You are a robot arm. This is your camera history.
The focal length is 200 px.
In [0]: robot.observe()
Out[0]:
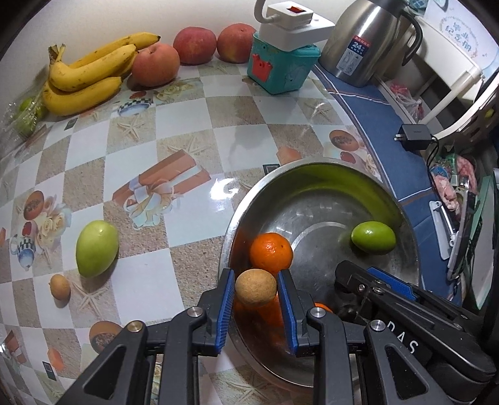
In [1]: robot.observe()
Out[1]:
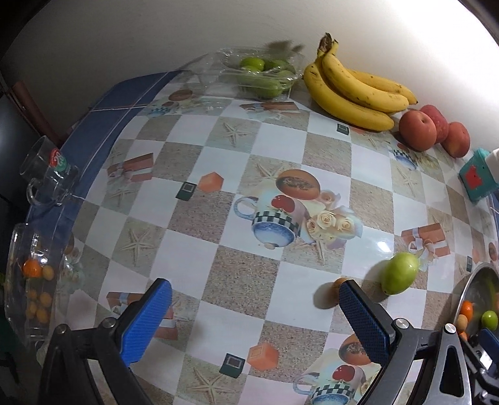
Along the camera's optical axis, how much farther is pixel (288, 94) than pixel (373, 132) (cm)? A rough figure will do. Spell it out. Five centimetres.
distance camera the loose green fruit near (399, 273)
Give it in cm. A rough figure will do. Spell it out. Fifteen centimetres.
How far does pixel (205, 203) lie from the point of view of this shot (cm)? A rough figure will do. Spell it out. Twenty-three centimetres.
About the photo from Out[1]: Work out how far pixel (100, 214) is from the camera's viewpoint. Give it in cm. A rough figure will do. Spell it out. Twenty-four centimetres.
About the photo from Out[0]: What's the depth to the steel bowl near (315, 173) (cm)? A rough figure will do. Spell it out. Twenty centimetres.
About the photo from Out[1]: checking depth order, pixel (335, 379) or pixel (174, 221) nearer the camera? Pixel (335, 379).
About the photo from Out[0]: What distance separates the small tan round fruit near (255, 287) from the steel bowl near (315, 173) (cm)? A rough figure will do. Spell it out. Fourteen centimetres.
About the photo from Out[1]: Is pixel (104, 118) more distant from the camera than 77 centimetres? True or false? False.
